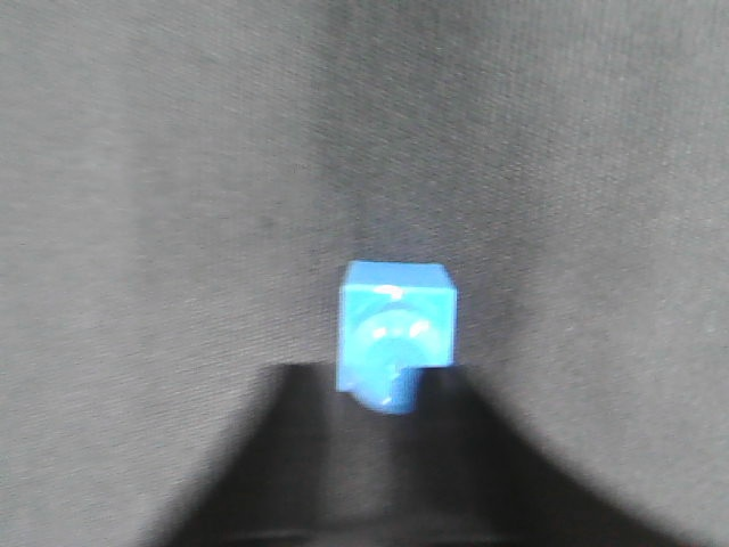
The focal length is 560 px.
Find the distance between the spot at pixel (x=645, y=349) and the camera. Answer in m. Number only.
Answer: 0.196
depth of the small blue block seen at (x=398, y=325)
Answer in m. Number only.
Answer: 0.156
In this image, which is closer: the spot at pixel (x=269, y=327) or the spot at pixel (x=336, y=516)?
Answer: spot at pixel (x=336, y=516)
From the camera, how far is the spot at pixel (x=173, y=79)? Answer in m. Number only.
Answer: 0.179
